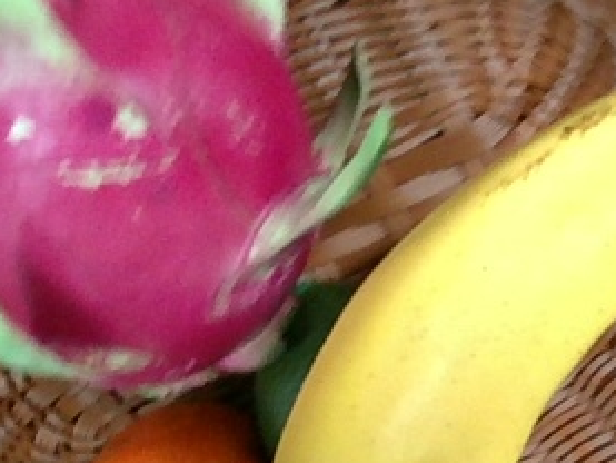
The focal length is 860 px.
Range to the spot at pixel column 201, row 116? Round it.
8 in
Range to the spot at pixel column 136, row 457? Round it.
10 in
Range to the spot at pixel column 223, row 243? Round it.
8 in
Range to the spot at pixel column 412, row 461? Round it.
5 in
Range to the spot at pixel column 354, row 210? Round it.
11 in
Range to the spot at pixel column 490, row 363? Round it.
5 in
